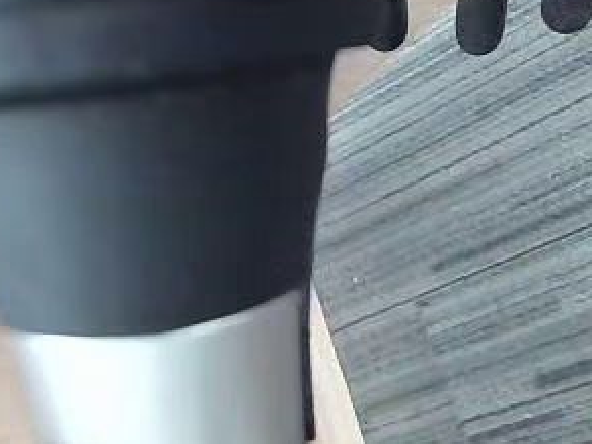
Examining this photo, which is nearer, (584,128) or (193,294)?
(193,294)

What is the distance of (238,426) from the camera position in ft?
0.215

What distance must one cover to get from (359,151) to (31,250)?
650 mm

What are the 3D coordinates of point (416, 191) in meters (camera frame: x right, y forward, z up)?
(0.132, 0.656, 0.033)

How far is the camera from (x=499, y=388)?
1.976ft

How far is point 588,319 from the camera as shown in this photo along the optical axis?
1.820 ft

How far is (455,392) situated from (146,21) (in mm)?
636

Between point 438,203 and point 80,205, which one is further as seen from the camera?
point 438,203

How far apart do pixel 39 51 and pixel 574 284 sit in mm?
593

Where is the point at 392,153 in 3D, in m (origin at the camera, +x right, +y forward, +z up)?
(0.108, 0.674, 0.078)

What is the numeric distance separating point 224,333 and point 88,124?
2.4 centimetres

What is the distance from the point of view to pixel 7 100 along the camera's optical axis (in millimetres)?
52

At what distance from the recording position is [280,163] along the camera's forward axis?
60 mm

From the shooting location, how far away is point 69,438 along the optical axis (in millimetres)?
67

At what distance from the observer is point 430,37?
64.9 centimetres

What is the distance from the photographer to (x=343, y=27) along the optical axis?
58 mm

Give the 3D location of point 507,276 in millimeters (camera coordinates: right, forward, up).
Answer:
(215, 599, -56)

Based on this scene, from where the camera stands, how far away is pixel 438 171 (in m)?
0.642

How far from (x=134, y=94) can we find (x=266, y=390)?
34mm

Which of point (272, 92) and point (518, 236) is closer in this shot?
point (272, 92)

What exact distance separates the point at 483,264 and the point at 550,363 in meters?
0.116
